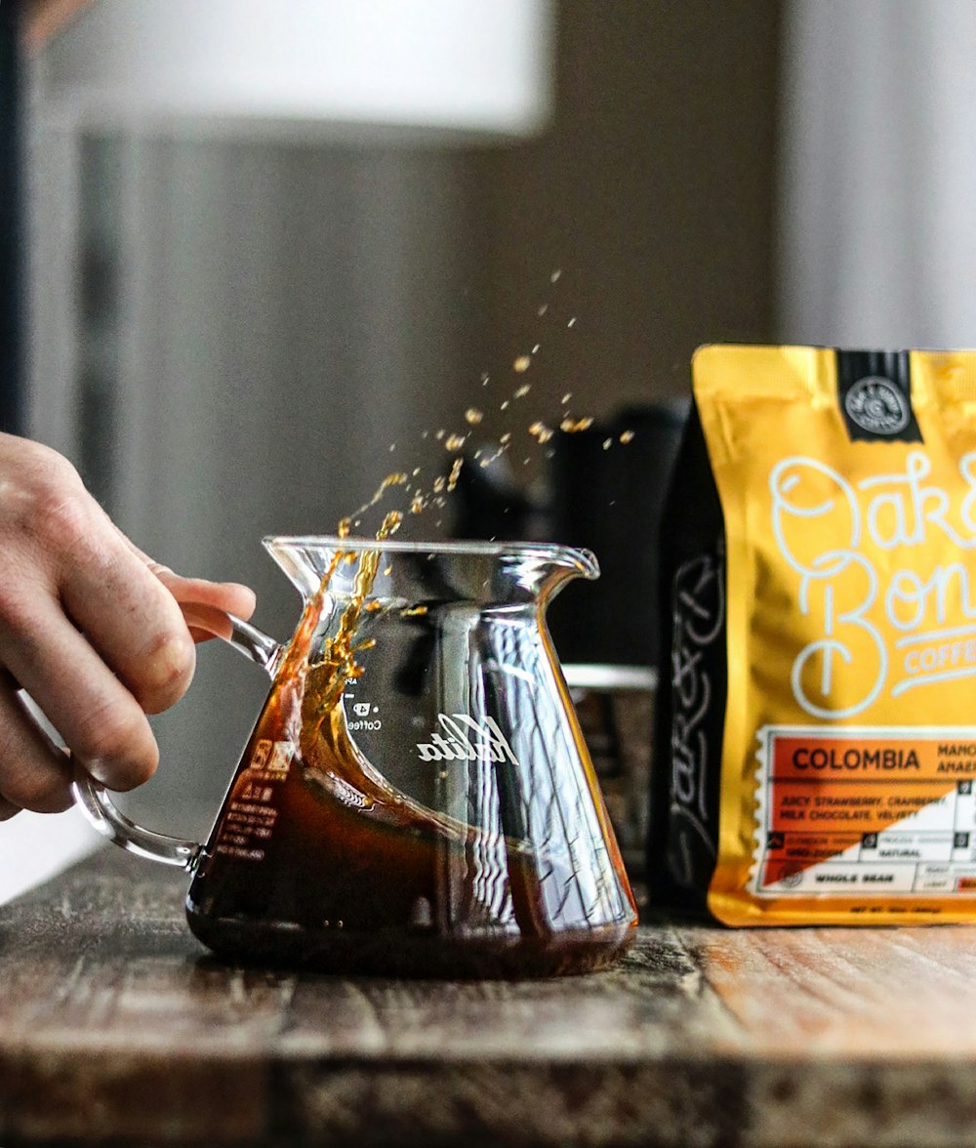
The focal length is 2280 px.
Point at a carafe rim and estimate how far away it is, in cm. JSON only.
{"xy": [447, 548], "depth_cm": 58.1}
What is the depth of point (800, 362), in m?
0.72
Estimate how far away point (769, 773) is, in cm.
68.8
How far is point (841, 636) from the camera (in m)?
0.69
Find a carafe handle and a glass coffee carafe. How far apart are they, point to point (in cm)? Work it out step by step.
Carafe handle: pixel (129, 828), depth ≈ 60.7 cm
Glass coffee carafe: pixel (407, 776), depth ≈ 57.1 cm
Offset in the image plane ≈ 7.7 cm
Depth offset = 60.7 − 57.1 = 3.6 cm
Total distance = √(offset in the image plane² + depth offset²) = √(7.7² + 3.6²) = 8.5 cm
